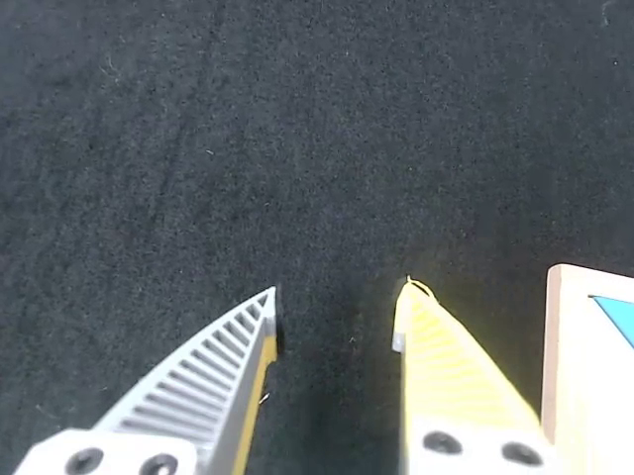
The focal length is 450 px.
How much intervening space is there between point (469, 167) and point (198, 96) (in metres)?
0.115

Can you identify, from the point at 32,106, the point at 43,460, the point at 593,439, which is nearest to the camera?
the point at 43,460

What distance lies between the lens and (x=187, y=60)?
192mm

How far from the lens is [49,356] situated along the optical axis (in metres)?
0.152

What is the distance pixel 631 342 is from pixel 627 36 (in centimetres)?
14.6

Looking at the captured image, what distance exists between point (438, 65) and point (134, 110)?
13.1 centimetres

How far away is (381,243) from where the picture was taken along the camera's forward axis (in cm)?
17.2

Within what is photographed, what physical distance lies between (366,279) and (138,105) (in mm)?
115

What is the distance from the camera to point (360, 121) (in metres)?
0.188

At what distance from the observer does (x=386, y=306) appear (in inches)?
6.50

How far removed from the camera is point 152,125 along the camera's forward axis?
0.597 feet

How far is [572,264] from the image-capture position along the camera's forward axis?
174mm

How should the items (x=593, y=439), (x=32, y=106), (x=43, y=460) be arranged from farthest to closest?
(x=32, y=106), (x=593, y=439), (x=43, y=460)

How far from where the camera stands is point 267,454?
147 mm

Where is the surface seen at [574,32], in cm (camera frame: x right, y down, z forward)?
(12.4, -9.2, 20.8)

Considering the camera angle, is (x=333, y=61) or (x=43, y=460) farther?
(x=333, y=61)

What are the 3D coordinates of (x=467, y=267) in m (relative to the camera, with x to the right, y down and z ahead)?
(0.061, 0.014, 0.172)

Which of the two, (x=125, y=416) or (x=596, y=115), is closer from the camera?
(x=125, y=416)

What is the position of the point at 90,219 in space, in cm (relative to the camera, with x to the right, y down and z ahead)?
(-8.0, -0.5, 16.8)

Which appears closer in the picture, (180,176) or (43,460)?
(43,460)

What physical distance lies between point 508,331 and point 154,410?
0.427 ft

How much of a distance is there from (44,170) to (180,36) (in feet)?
0.262

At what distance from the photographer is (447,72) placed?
0.198m
